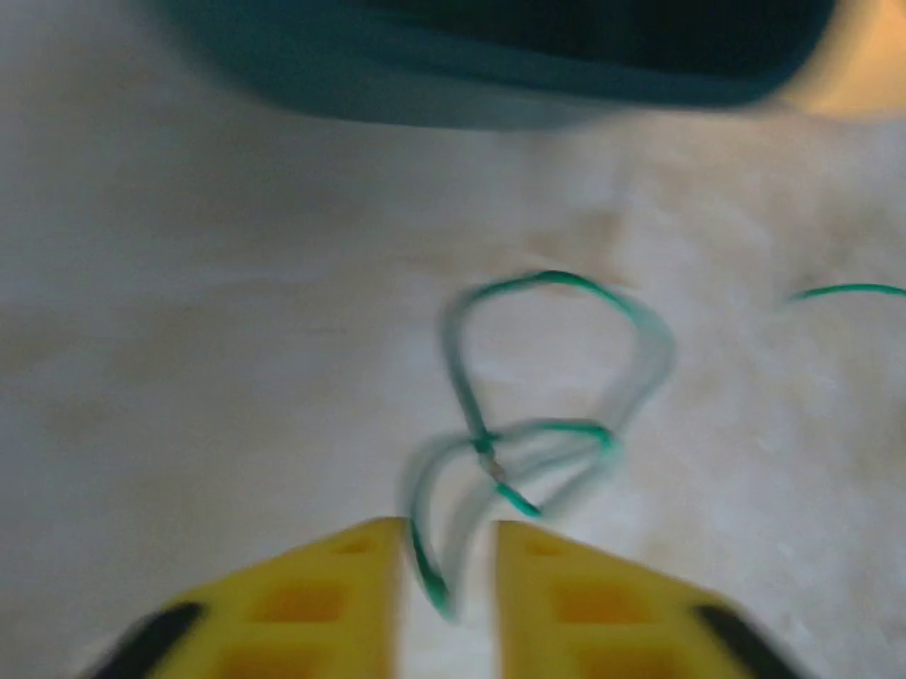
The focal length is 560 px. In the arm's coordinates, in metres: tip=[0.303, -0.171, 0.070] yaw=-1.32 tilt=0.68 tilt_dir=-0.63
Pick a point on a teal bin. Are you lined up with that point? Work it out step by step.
Teal bin: pixel (491, 64)
Spot straight below the gripper: (332, 472)
Gap right in the image ≈ 0.001 m
Gap up in the image ≈ 0.076 m
Image right, in the arm's axes = (cos(yaw), sin(yaw)) = (cos(-1.32), sin(-1.32)) = (0.248, -0.969)
Image up, in the arm's axes = (-sin(yaw), cos(yaw)) = (0.969, 0.248)
Move = gap right · image right + gap up · image up = 0.001 · (0.248, -0.969) + 0.076 · (0.969, 0.248) = (0.074, 0.018) m
Goal = tip + move = (0.303, -0.171) + (0.074, 0.018) = (0.377, -0.153) m
Distance to move = √(0.074² + 0.018²) = 0.076 m
Lined up (within 0.02 m)? 0.076 ≥ 0.02, so no
